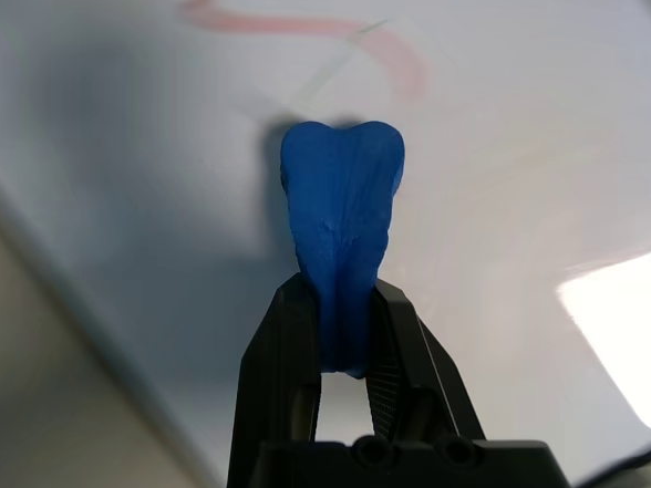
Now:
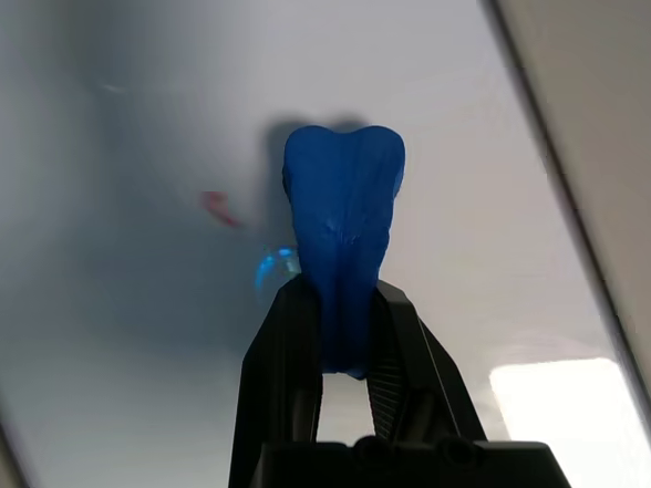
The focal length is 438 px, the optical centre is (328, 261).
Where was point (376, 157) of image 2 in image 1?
moved
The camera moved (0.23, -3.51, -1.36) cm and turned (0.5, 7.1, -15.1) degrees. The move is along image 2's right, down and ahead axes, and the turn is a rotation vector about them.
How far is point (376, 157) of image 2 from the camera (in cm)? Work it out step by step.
Same point in image 1: it moved, so can't triangulate
Depth ≈ 12.9 cm
